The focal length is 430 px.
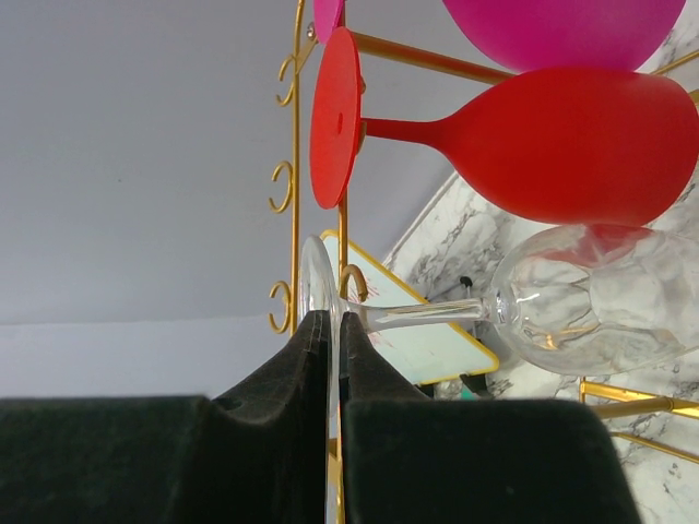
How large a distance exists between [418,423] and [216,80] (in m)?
0.521

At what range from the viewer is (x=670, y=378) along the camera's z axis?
0.371m

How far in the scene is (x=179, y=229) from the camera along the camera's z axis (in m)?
0.709

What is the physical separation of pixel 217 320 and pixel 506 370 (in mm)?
758

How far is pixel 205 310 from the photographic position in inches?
40.47

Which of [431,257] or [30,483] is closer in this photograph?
[30,483]

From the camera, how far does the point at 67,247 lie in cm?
69.1

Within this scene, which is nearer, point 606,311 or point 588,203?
point 606,311

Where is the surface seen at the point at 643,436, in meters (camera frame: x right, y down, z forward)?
(0.269, 0.158, 0.391)

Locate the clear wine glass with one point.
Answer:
(590, 300)

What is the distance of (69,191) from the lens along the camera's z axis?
576 millimetres

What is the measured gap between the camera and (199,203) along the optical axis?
2.155ft

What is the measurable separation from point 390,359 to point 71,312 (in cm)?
69.6

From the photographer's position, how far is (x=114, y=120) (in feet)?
1.606

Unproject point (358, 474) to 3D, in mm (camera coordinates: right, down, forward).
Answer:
(0, 15, 30)

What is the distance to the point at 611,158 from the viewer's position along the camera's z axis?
0.661 ft

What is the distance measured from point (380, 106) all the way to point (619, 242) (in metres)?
0.430

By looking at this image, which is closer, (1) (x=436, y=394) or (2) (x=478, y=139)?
(2) (x=478, y=139)

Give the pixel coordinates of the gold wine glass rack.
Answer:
(296, 142)
